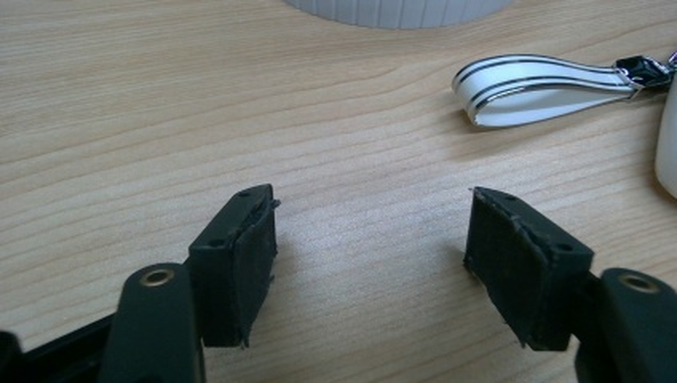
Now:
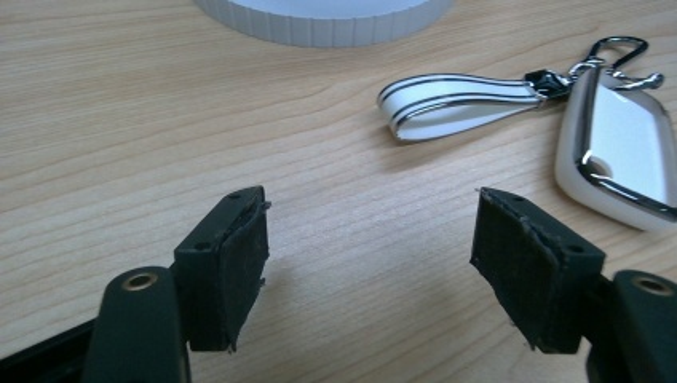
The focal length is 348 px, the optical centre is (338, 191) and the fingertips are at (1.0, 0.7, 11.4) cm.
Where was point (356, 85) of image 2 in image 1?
[425, 67]
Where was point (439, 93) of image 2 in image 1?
[520, 75]
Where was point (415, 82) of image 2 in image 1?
[495, 63]
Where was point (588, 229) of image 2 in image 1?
out of view
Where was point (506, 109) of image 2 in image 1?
[596, 97]
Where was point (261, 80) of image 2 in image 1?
[324, 59]
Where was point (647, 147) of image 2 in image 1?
out of view
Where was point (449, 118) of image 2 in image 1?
[531, 105]
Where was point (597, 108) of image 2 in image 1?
out of view
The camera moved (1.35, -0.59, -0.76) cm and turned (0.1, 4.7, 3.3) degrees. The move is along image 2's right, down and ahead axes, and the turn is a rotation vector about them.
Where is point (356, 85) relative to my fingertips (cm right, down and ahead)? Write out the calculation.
Same point in image 1: (425, 67)
Lens distortion: small
Without the rotation = (425, 67) rotated by (-0.1, -4.7, -3.3) degrees = (388, 66)
Parallax in x = 388 - 356 = 32 px
Pixels from centre = 388 - 338 = 50 px
Depth = (focal length * move right - pixels from centre * move ahead) / parallax = (348 * 1.35 - 50 * (-0.76)) / 32 = (469.8 - (-38)) / 32 = 507.8 / 32 = 15.9 cm
Right of the camera = (x - centre x) * depth / focal length = (356 - 338) * 15.9 / 348 = 0.8 cm
Down from the camera = (y - centre y) * depth / focal length = (85 - 191) * 15.9 / 348 = -4.8 cm
From the fingertips = (right, down, depth) - fingertips = (0.8, -4.8, 15.9) - (1.0, 0.7, 11.4) = (-0.2, -5.5, 4.5) cm
Between the fingers? no
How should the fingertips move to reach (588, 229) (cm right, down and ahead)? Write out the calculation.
Same point in image 1: out of view, so can't triangulate
Estimated depth ≈ 12.6 cm
Right of the camera = (x - centre x) * depth / focal length = (588 - 338) * 12.6 / 348 = 9.1 cm
Down from the camera = (y - centre y) * depth / focal length = (229 - 191) * 12.6 / 348 = 1.4 cm
From the fingertips = (right, down, depth) - fingertips = (9.1, 1.4, 12.6) - (1.0, 0.7, 11.4) = (8.1, 0.7, 1.2) cm
Between the fingers? no
